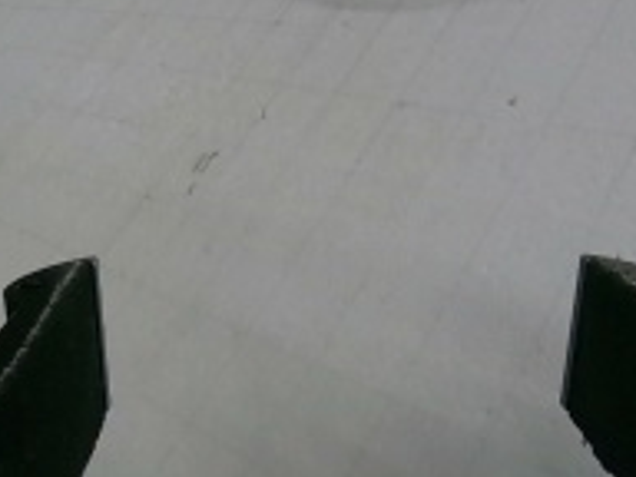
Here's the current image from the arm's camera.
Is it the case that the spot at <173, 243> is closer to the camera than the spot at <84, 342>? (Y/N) N
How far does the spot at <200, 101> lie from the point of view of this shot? about 8.6 in
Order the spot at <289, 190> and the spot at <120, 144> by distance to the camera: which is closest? the spot at <289, 190>
